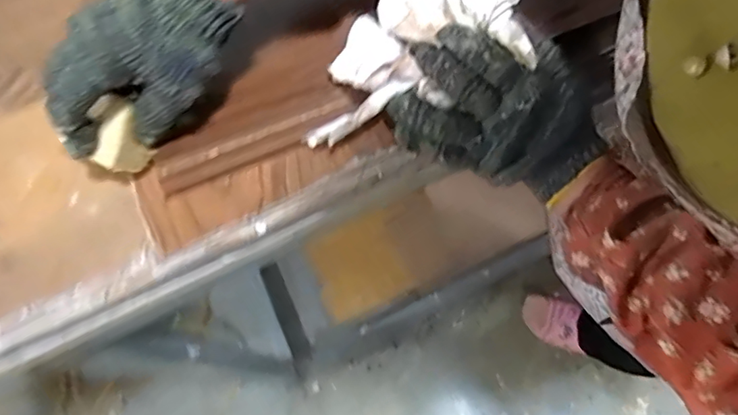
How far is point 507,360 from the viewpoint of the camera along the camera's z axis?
3.810 feet

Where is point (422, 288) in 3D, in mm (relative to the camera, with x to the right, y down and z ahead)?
(121, 180, 1197)

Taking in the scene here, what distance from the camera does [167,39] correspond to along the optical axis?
30.9 cm

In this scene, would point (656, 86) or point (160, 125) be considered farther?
point (160, 125)

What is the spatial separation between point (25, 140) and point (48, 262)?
0.114 m

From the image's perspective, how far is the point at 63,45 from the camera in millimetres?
318

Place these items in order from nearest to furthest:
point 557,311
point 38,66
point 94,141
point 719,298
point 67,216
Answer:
1. point 719,298
2. point 94,141
3. point 67,216
4. point 38,66
5. point 557,311

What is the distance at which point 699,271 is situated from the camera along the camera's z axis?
0.979 ft

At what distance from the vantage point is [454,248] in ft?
3.953

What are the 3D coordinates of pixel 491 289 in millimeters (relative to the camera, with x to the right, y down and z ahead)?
(279, 184, 1202)

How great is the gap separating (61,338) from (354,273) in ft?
2.689

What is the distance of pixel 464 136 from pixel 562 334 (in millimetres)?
885

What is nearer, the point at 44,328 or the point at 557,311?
the point at 44,328

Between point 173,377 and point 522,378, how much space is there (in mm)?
746

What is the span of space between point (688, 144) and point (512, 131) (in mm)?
117

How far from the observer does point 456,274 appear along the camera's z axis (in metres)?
1.201

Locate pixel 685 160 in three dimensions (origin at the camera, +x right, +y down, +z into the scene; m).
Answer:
(0.153, -0.023, 0.250)

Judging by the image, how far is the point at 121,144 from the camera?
35.9cm

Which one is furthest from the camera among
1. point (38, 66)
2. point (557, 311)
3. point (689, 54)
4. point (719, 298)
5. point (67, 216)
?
point (557, 311)

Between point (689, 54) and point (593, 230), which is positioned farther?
point (593, 230)

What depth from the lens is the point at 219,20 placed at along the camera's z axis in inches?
12.55

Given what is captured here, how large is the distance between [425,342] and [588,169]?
34.85 inches

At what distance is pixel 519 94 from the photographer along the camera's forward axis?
34.2 centimetres
